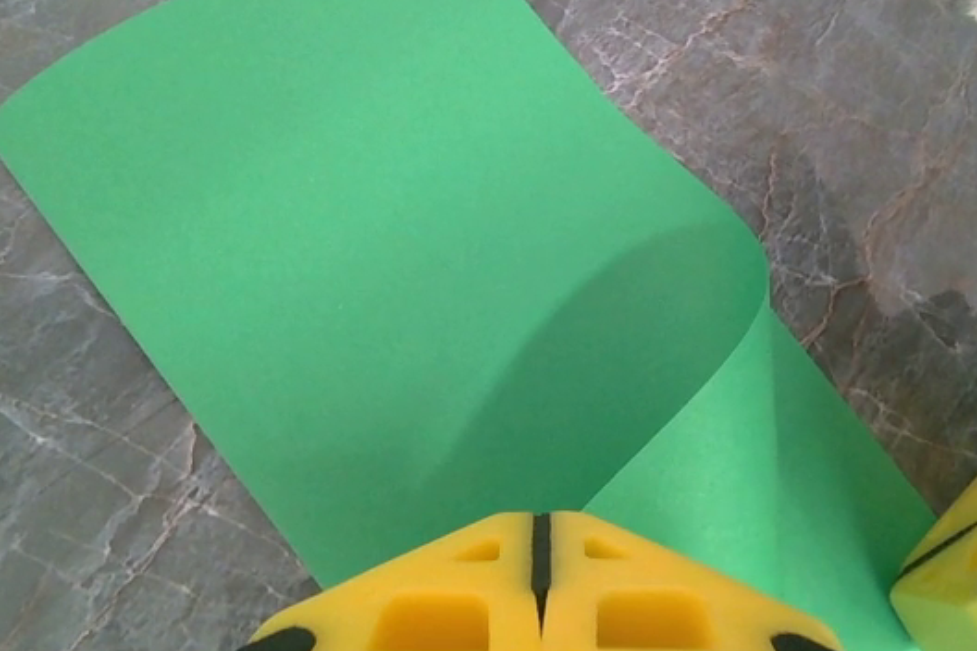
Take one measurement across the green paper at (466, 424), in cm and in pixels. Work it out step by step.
True span ≈ 10.0 cm
Opposite edges: (299, 550), (738, 220)
Span in the image = sqrt((738 - 299)^2 + (550 - 220)^2) = 549 px
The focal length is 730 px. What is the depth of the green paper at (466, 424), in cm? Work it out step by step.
Depth = focal length * true span / span in the image = 730 * 10.0 / 549 = 13.3 cm
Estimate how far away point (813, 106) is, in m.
0.15
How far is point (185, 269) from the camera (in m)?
0.12
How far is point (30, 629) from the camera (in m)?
0.11
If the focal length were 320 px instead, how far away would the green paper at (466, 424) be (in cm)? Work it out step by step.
Depth = focal length * true span / span in the image = 320 * 10.0 / 549 = 5.8 cm
